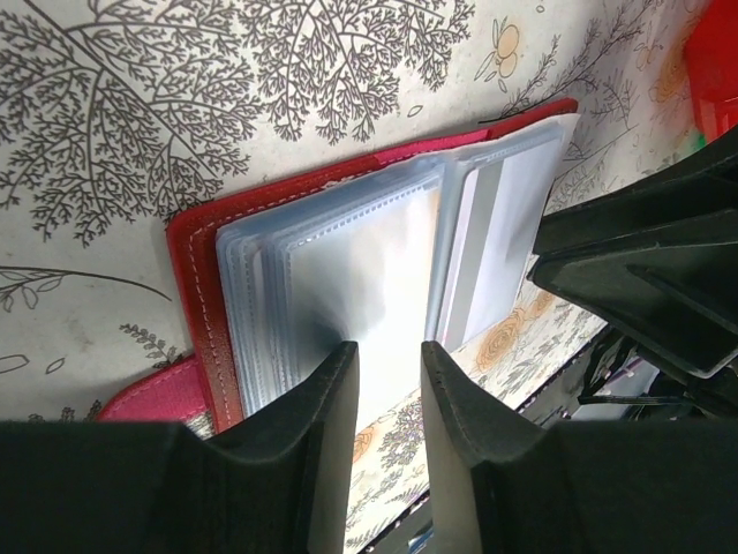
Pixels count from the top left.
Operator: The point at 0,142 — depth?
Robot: Approx. 3.3 inches.
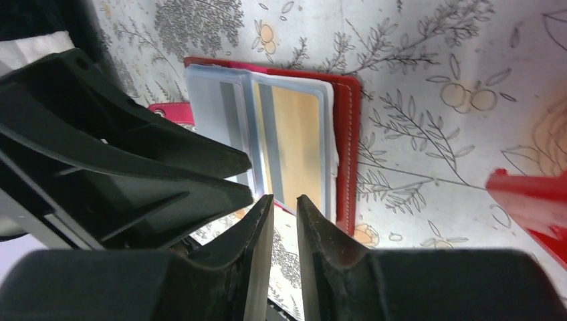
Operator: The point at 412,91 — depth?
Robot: Approx. 4.9 inches.
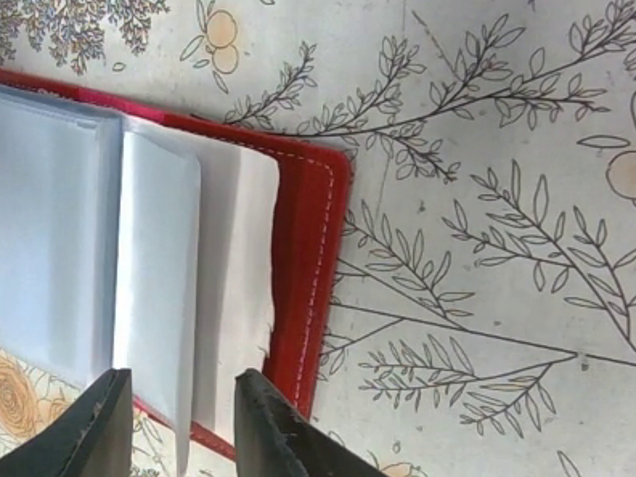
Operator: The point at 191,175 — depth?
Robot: Approx. 7.5 inches.
